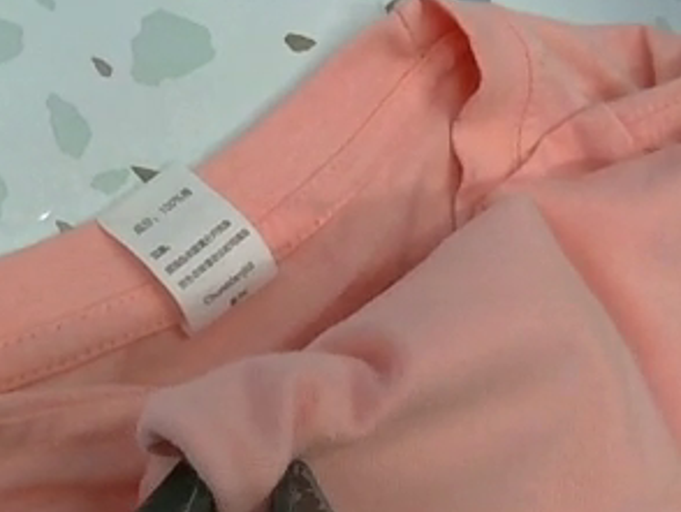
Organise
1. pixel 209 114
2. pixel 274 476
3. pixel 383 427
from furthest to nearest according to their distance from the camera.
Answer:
1. pixel 209 114
2. pixel 383 427
3. pixel 274 476

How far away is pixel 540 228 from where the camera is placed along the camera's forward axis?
192 mm

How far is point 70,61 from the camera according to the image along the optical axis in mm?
198

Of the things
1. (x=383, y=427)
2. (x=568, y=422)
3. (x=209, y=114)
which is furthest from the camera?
(x=209, y=114)

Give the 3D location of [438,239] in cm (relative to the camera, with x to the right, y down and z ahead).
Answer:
(2.4, -0.4, 22.8)

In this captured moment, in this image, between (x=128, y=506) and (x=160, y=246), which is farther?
(x=160, y=246)

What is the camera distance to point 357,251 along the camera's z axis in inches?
8.46

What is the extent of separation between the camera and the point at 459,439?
16.4 centimetres

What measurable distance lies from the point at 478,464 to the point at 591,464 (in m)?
0.027

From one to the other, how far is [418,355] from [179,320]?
0.180ft

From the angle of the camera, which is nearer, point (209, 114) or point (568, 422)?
point (568, 422)

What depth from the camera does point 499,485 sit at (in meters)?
0.170

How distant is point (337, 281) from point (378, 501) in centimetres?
6.7

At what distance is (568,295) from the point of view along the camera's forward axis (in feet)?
0.592

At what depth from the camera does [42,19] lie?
19.7 cm

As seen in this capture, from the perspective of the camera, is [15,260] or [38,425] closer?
[38,425]

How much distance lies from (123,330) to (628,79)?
158 millimetres

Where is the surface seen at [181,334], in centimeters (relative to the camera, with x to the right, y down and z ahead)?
(-3.4, 1.7, 19.0)

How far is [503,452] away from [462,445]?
0.033ft

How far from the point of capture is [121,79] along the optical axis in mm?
203

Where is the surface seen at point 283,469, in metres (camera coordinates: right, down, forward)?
(-0.009, 0.032, 0.133)

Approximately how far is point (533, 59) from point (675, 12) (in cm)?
8.2

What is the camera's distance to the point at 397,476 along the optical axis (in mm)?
157
